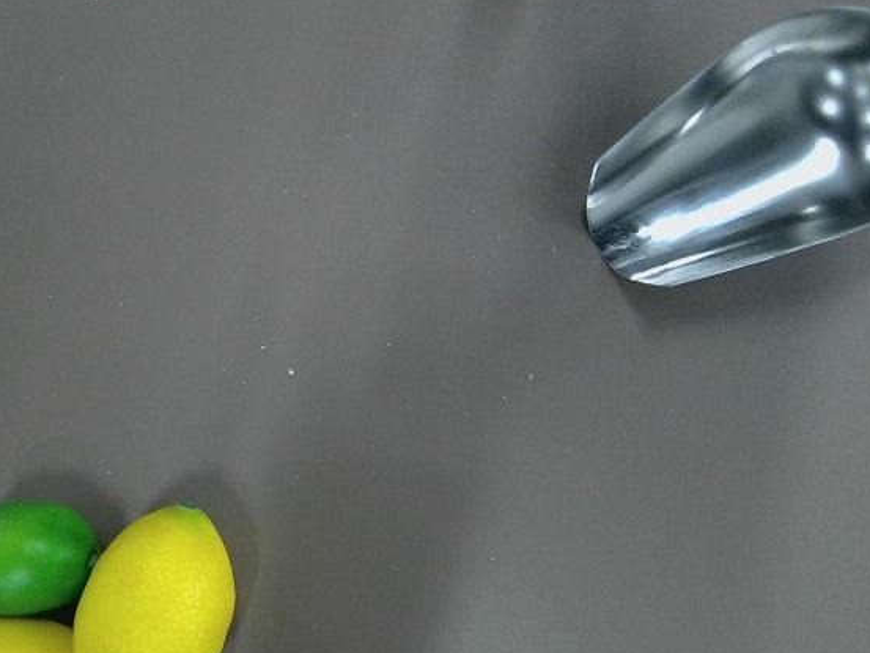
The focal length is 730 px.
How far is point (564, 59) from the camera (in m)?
0.367
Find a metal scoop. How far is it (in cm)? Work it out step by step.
Position in the image: (749, 169)
Edges: (714, 64), (776, 256)
Size in pixels = √((776 - 714)² + (256 - 64)²) = 202 px
Real size ≈ 9.2 cm
Depth = focal length · real size / size in pixels = 730 · 9.2 / 202 = 33.2 cm
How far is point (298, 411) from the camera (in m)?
0.364
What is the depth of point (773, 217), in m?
0.324
